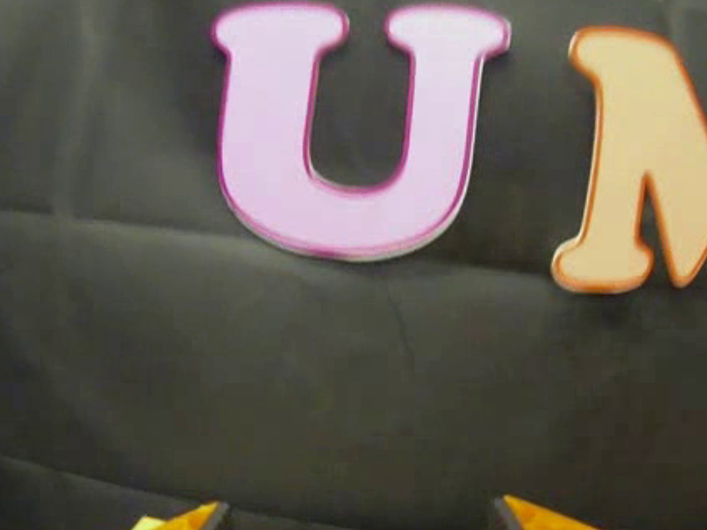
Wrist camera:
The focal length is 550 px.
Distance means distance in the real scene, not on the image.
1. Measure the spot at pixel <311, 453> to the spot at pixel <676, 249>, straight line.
45 centimetres
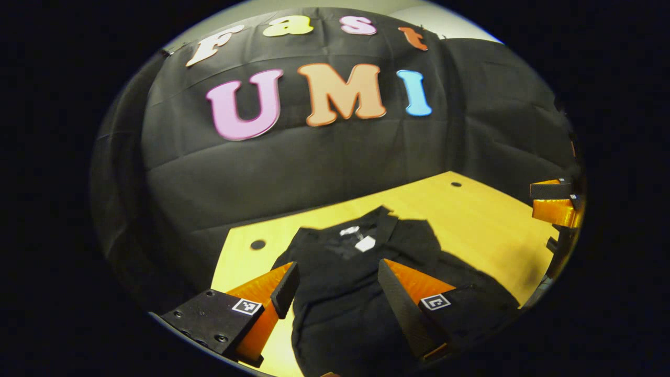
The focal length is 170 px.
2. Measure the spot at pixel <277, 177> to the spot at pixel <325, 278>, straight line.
45 centimetres
